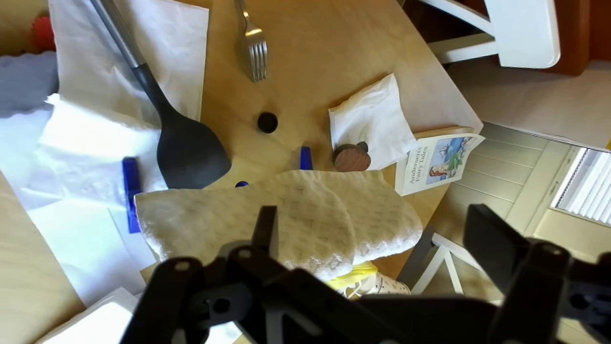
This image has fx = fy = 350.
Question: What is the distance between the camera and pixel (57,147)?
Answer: 38.3 cm.

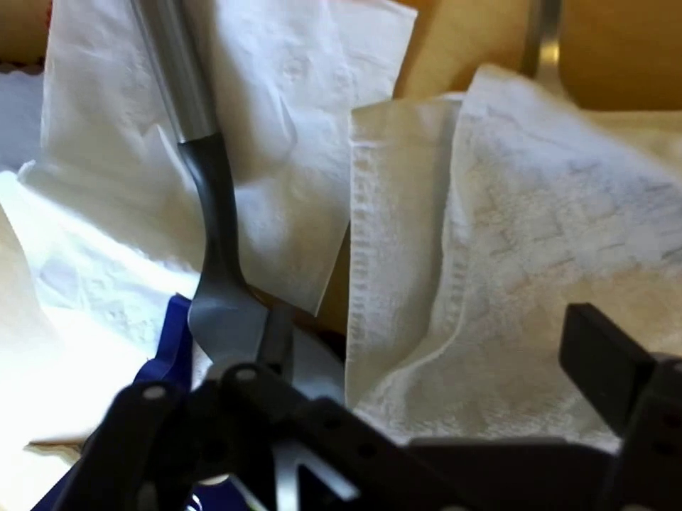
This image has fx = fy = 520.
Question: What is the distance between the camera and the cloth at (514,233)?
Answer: 18.1 cm.

